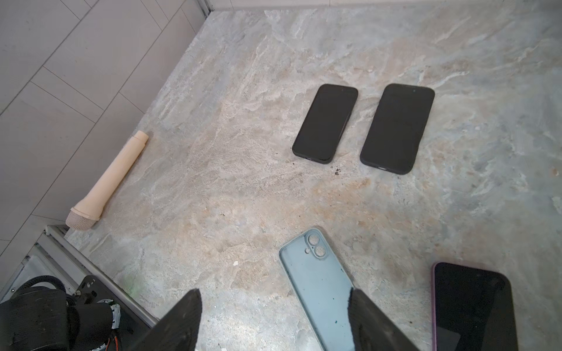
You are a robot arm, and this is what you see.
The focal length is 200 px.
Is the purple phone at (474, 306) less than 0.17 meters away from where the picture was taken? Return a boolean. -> False
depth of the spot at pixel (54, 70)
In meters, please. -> 0.410 meters
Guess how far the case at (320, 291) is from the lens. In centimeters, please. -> 27.3 centimeters
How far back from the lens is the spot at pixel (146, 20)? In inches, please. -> 20.6 inches
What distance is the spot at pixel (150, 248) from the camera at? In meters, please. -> 0.375 meters
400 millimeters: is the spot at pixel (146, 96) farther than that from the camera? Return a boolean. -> True
